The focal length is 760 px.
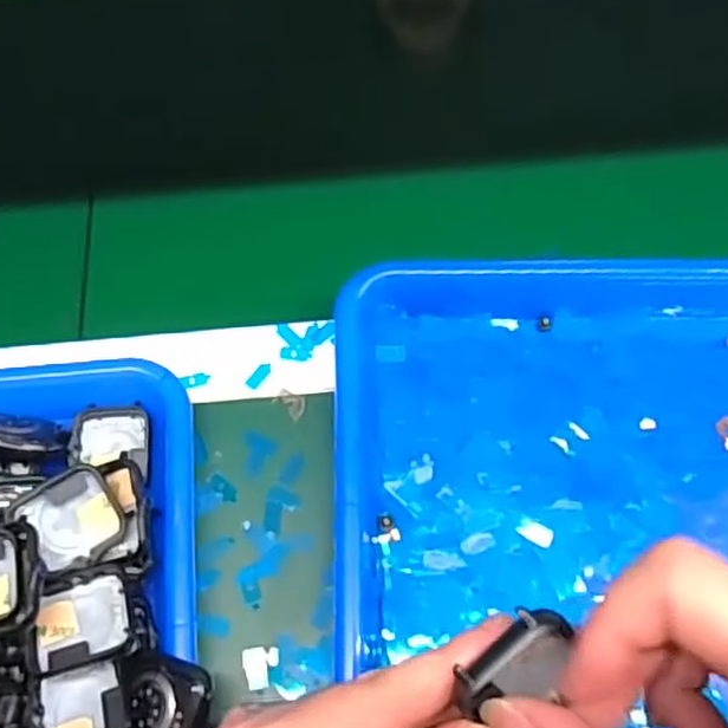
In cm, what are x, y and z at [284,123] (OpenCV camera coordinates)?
(-12.1, -35.1, 110.6)

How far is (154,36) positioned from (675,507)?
94.3cm

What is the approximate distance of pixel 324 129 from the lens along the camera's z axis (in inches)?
44.15

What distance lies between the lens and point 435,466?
36.1 cm

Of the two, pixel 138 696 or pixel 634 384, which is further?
pixel 634 384

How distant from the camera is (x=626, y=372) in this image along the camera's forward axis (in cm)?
38.8

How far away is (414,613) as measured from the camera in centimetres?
33.0

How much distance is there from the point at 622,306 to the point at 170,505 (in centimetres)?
24.5

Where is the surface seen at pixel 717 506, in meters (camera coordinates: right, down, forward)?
(0.157, 0.064, 0.361)

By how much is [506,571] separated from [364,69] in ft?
2.98

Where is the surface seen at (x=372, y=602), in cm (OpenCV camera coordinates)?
(0.2, 10.1, 32.7)

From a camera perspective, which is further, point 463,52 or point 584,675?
point 463,52

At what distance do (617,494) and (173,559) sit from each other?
200 millimetres

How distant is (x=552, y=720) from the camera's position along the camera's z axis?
204 millimetres

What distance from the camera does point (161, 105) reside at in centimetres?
106.8

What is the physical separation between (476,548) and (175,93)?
91.9 centimetres

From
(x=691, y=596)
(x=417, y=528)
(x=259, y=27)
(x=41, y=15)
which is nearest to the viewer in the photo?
(x=691, y=596)

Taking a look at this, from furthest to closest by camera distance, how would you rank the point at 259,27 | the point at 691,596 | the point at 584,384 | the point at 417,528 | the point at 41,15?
the point at 259,27 → the point at 41,15 → the point at 584,384 → the point at 417,528 → the point at 691,596

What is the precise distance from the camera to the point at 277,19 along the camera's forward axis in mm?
1053

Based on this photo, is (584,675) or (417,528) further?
(417,528)

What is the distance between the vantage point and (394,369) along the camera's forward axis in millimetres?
384

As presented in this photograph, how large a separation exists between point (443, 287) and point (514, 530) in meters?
0.13

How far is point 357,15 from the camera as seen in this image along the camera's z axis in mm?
1065
